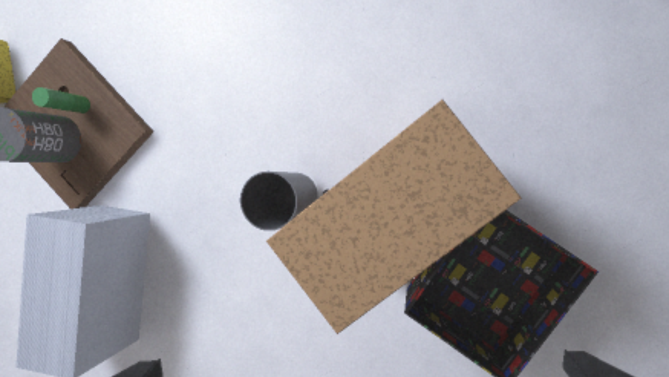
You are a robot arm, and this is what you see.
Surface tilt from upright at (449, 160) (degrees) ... 90°
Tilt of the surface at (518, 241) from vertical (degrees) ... 90°
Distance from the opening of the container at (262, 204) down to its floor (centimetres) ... 7.5 cm
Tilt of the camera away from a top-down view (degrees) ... 13°
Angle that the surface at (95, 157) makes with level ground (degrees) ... 0°
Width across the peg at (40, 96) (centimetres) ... 1.9 cm
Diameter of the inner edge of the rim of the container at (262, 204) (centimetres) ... 5.1 cm
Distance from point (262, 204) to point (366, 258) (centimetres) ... 19.1 cm
